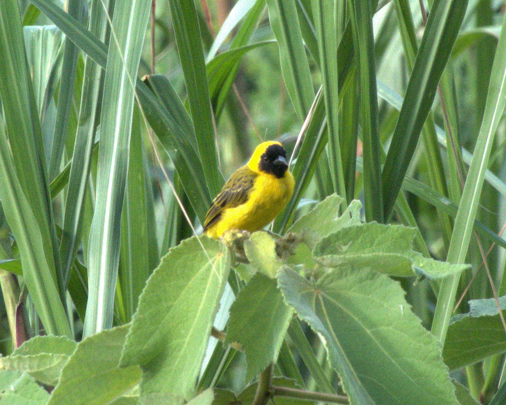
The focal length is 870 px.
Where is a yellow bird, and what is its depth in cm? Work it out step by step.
Position in the image: (252, 193)
Edges: (212, 237), (286, 152)
Span in the image = sqrt((286 - 212)^2 + (237 - 152)^2) = 113 px
Physical span: about 8.9 cm
Distance = focal length * physical span / span in the image = 870 * 8.9 / 113 = 68.5 cm
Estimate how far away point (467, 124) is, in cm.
85.4
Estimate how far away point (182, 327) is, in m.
0.36
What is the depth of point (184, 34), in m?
0.48
